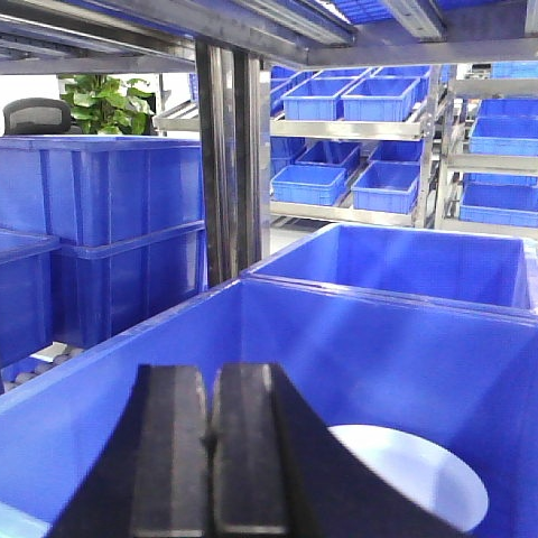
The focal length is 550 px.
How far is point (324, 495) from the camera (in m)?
0.072
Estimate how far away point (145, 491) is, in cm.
7.7
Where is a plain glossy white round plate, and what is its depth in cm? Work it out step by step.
Pixel: (423, 470)
Endpoints: (349, 424), (485, 511)
Apparent span = sqrt((485 - 349)^2 + (511 - 424)^2) = 161 px
Actual span ≈ 15.1 cm
Distance = focal length * actual span / apparent span = 550 * 15.1 / 161 = 51.6 cm
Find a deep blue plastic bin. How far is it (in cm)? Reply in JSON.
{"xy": [89, 191], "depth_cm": 77.4}
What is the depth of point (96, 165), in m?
0.776
